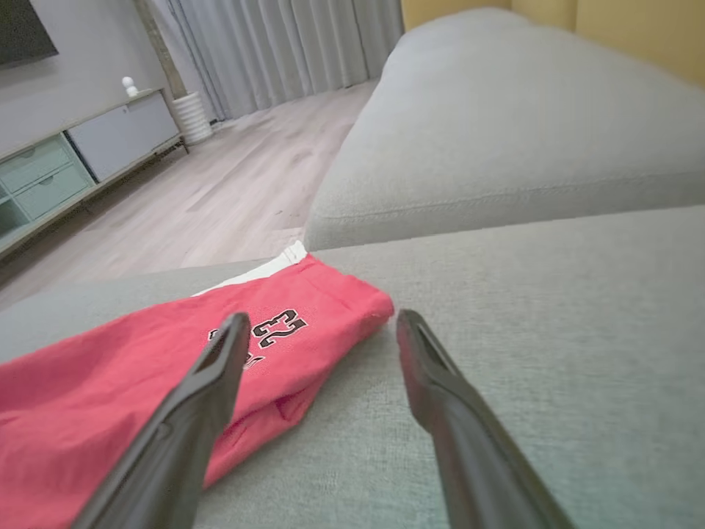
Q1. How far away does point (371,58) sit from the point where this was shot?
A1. 126.1 inches

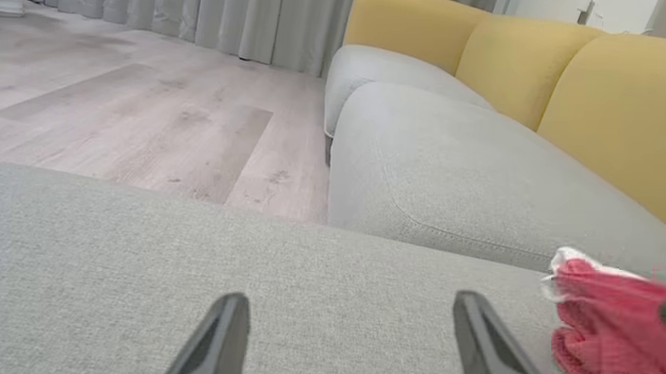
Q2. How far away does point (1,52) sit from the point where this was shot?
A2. 86.4 inches

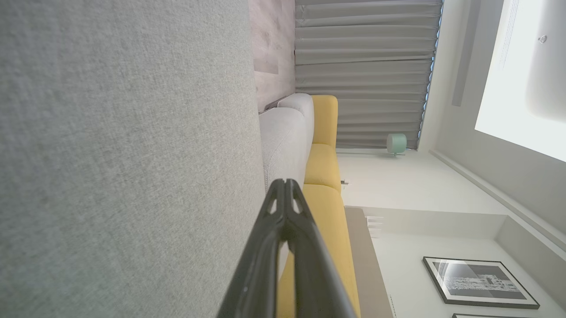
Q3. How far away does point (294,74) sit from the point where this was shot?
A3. 127.6 inches

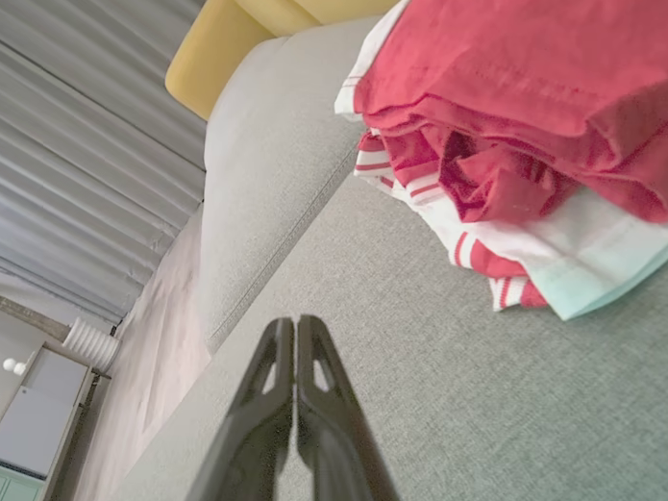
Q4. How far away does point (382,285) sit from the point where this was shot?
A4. 10.2 inches

